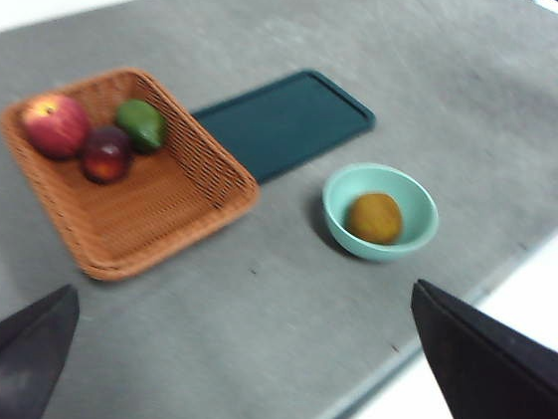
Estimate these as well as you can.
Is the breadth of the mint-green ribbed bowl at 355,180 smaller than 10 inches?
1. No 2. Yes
2
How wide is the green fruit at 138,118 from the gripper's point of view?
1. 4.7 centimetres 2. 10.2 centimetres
1
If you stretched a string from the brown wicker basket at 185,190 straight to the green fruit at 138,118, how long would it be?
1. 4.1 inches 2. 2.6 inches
1
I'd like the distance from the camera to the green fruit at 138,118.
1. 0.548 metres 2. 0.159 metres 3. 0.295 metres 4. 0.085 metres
1
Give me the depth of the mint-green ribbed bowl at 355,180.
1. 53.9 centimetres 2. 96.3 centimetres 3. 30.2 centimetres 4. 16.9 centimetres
1
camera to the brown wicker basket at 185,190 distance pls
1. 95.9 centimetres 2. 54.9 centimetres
2
